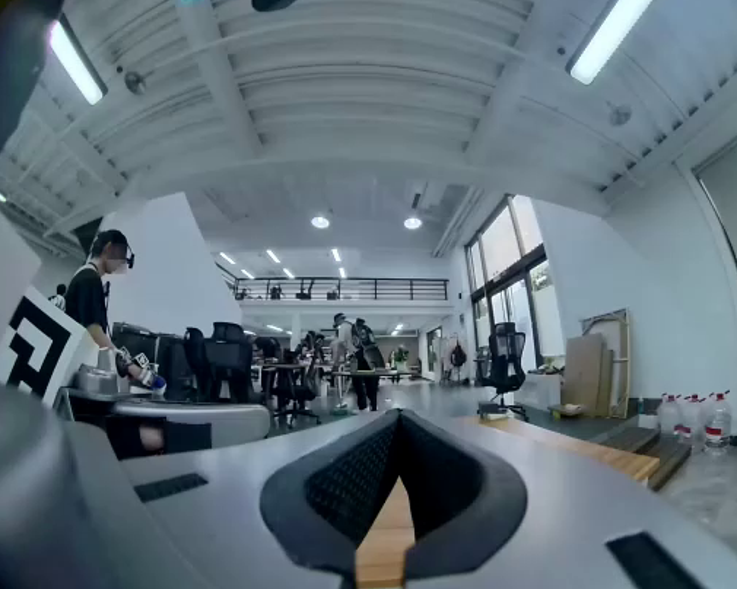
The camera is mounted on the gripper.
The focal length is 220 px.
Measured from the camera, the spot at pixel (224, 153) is 5.5 ft away.
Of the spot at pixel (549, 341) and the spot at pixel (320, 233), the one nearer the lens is the spot at pixel (549, 341).
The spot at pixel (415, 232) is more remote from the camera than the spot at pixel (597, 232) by 15.4 ft.
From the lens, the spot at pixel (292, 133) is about 5.5 ft away.
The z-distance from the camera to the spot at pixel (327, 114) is 4.9 ft.
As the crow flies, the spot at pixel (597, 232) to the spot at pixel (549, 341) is 6.6 ft.
